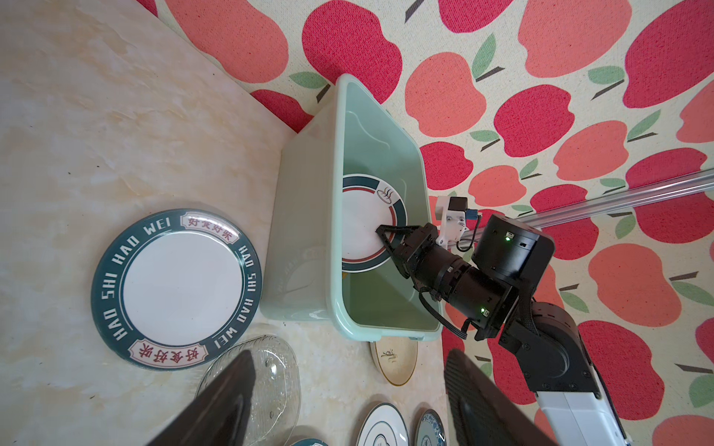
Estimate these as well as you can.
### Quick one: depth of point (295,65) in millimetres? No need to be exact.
The depth is 442 millimetres.

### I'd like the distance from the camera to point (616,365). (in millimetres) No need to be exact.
Its depth is about 576 millimetres.

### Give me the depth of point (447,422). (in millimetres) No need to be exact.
That's 714 millimetres.

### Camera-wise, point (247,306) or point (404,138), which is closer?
Point (247,306), it seems.

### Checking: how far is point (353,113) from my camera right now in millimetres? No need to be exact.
434 millimetres from the camera.

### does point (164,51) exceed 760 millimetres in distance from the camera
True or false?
false

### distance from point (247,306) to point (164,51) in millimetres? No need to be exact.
380 millimetres

